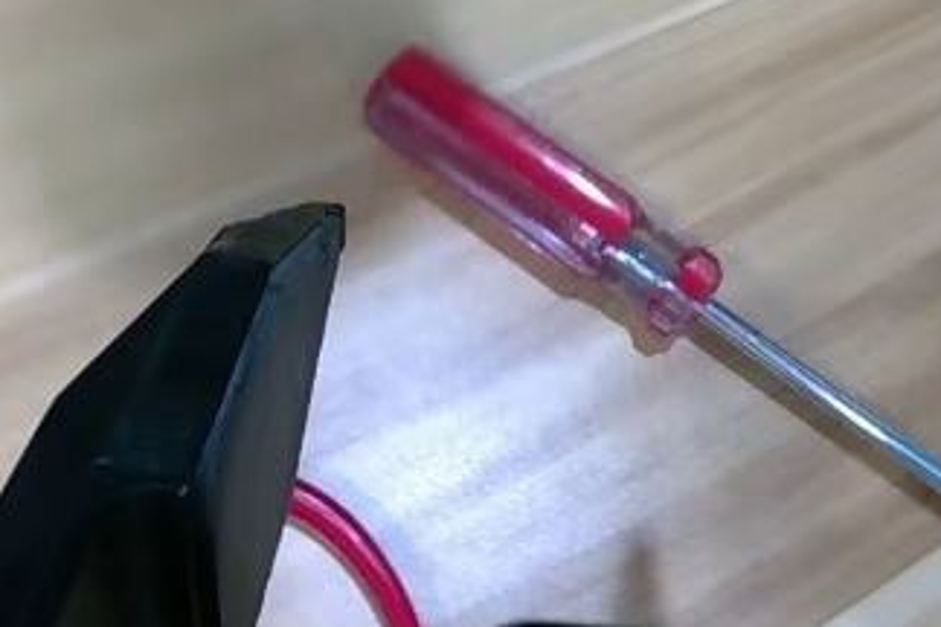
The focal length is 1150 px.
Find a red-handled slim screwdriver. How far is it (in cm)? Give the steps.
Position in the image: (422, 108)
Opposite edges: (665, 335), (716, 261)
Span in pixels = √((716 - 665)² + (335 - 261)²) = 90 px
Physical span ≈ 1.9 cm
Depth = focal length · physical span / span in pixels = 1150 · 1.9 / 90 = 24.3 cm
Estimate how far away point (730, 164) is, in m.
0.270
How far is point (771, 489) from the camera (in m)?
0.244
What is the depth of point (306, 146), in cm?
25.5
